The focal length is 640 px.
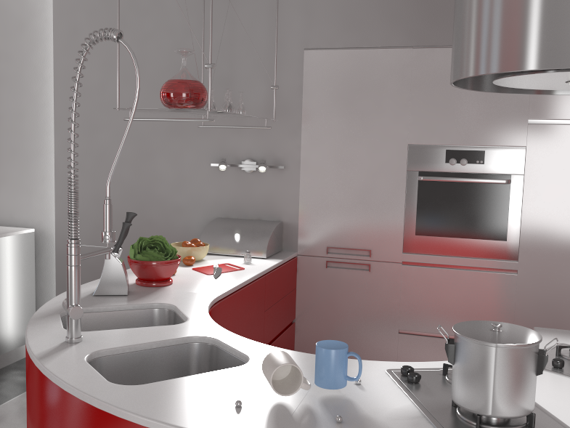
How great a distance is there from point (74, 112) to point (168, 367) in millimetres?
817

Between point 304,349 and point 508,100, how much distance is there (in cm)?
178

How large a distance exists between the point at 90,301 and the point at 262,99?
5.71 feet

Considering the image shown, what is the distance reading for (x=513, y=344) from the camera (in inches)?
53.2

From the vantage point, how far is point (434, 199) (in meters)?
3.50

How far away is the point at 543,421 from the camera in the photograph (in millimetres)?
1452

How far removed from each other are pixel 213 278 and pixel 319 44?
1503mm

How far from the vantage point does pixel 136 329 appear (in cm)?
207

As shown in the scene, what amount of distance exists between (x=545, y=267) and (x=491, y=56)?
2.24 meters

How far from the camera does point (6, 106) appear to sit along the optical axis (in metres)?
4.46

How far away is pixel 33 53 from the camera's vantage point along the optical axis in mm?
4362

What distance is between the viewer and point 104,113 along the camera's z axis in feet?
13.2

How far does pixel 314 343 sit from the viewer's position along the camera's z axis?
12.4 ft

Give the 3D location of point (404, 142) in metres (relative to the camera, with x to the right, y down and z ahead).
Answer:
(0.65, -0.39, 3.52)

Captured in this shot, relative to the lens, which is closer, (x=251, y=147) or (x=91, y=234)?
(x=251, y=147)

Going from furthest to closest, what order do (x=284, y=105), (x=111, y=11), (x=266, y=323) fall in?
(x=111, y=11) → (x=284, y=105) → (x=266, y=323)

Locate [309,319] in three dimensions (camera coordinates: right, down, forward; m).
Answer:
(0.14, 0.62, 3.76)

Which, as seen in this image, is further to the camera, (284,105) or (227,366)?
(284,105)

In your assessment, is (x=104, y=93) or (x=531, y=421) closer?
(x=531, y=421)

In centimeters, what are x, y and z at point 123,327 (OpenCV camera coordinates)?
(-61, 42, 239)

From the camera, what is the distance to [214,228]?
3.65 meters

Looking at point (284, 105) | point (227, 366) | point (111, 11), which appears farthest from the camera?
point (111, 11)

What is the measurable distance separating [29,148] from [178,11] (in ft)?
4.92
